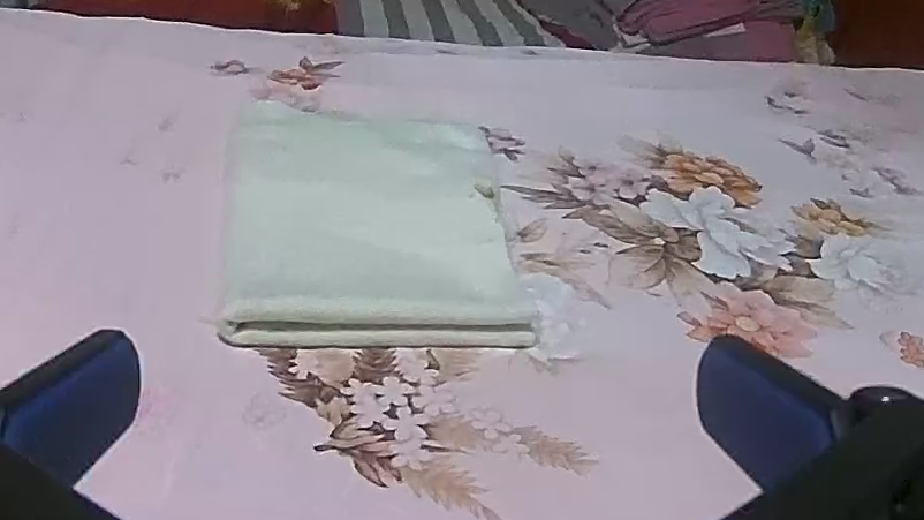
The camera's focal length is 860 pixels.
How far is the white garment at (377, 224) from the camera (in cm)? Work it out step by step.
Real size ≈ 16.2 cm
Edge pixels: (226, 223), (501, 226)
Apparent size = √((501 − 226)² + (226 − 223)²) = 275 px
Distance from the camera = focal length × real size / apparent size = 860 × 16.2 / 275 = 50.7 cm
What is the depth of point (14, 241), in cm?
45.7
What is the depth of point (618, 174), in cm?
68.5
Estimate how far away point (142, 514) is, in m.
0.296
